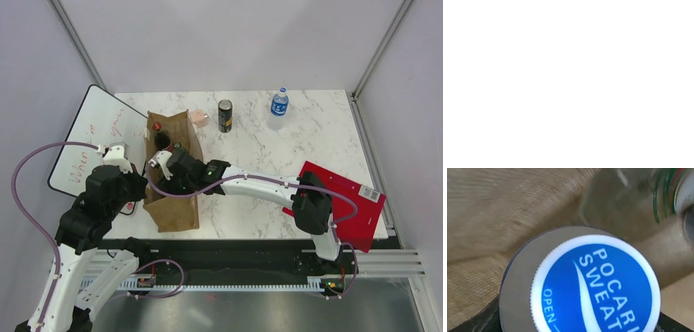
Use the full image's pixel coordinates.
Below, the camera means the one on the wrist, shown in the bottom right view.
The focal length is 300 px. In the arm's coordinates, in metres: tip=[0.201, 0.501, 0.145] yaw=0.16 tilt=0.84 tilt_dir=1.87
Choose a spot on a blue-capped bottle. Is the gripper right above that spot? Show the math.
Blue-capped bottle: pixel (593, 300)
Going straight down, the gripper lands at: (571, 296)
Error right in the picture ≈ 0.018 m
Error up in the picture ≈ 0.013 m
Picture right, in the arm's axes = (cos(yaw), sin(yaw)) = (cos(0.16), sin(0.16)) = (0.987, 0.159)
Picture up, in the arm's axes = (-sin(yaw), cos(yaw)) = (-0.159, 0.987)
Move = error right × picture right + error up × picture up = 0.018 × (0.987, 0.159) + 0.013 × (-0.159, 0.987) = (0.016, 0.016) m
Goal = tip + move = (0.201, 0.501) + (0.016, 0.016) = (0.217, 0.517) m
Length of the move = √(0.016² + 0.016²) = 0.023 m
Lined up (within 0.02 m)? 0.023 ≥ 0.02, so no
